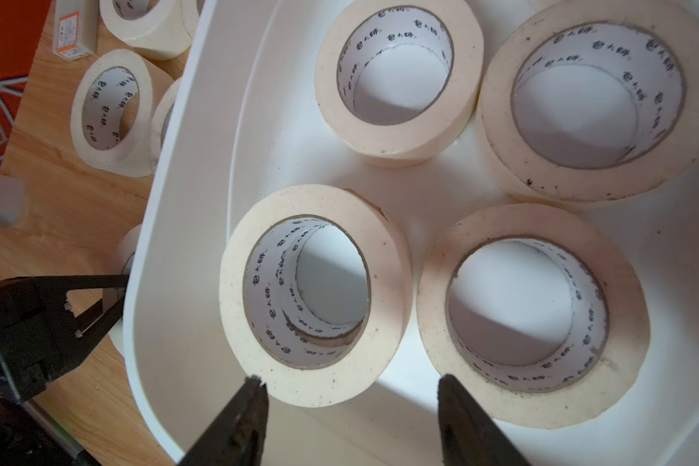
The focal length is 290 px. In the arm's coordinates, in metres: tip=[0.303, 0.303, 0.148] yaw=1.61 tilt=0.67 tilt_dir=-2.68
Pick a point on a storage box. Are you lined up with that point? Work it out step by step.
Storage box: pixel (195, 152)
Where the gripper would land if lowered vertically: (386, 348)
Gap right in the image ≈ -0.134 m
Gap up in the image ≈ 0.112 m
Image right, in the arm's axes = (cos(yaw), sin(yaw)) = (cos(1.61), sin(1.61)) = (-0.039, 0.999)
Image up, in the arm's axes = (-sin(yaw), cos(yaw)) = (-0.999, -0.039)
Move = gap right × image right + gap up × image up = -0.134 × (-0.039, 0.999) + 0.112 × (-0.999, -0.039) = (-0.107, -0.138) m
Target = tip + move = (0.303, 0.303) + (-0.107, -0.138) = (0.196, 0.165) m
Length of the move = √((-0.107)² + (-0.138)²) = 0.175 m
Lined up (within 0.02 m)? 0.175 ≥ 0.02, so no
